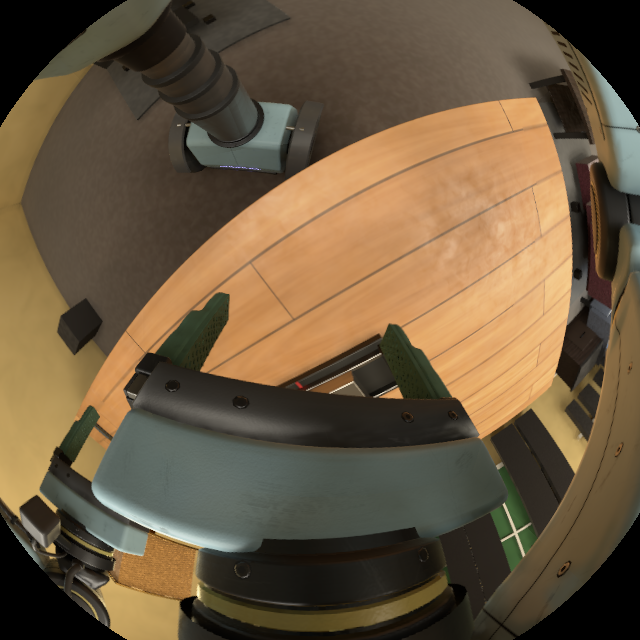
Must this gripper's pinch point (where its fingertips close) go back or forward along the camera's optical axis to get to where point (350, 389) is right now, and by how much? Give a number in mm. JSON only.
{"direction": "forward", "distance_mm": 221}

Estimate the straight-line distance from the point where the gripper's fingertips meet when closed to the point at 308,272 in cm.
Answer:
19.9

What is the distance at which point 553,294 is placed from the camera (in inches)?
14.99

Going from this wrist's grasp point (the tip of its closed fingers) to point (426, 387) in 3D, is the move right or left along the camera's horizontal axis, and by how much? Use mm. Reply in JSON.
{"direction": "right", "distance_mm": 60}

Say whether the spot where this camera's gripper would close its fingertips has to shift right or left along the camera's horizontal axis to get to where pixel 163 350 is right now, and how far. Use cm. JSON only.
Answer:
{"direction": "left", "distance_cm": 5.9}

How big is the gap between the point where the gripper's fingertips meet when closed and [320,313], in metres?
0.220

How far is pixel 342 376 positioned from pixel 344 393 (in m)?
0.031

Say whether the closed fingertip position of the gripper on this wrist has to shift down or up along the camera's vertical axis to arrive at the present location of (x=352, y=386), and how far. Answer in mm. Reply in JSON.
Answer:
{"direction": "down", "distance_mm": 113}

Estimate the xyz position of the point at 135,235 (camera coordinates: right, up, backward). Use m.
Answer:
(-1.075, 0.492, -0.937)

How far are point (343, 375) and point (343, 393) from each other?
1.27 inches

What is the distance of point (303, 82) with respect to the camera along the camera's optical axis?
64.6cm

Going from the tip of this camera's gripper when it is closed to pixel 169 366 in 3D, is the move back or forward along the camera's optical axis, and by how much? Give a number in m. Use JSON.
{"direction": "back", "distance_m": 0.095}

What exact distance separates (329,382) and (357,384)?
2.02 inches

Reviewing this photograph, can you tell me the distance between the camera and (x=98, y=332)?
121.3cm

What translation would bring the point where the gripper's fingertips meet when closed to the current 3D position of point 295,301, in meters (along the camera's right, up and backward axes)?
(-0.032, 0.031, -0.207)

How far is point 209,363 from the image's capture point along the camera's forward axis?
0.412 metres

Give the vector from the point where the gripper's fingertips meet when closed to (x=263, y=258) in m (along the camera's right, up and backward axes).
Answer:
(-0.078, 0.093, -0.170)

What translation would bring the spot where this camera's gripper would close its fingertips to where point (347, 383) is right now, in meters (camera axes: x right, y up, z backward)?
(0.054, -0.106, -0.216)

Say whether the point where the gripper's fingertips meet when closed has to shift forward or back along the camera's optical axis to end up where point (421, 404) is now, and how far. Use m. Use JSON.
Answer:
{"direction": "back", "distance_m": 0.083}

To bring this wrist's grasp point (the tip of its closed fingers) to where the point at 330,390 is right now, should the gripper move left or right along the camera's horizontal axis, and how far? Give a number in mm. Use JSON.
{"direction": "right", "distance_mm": 25}
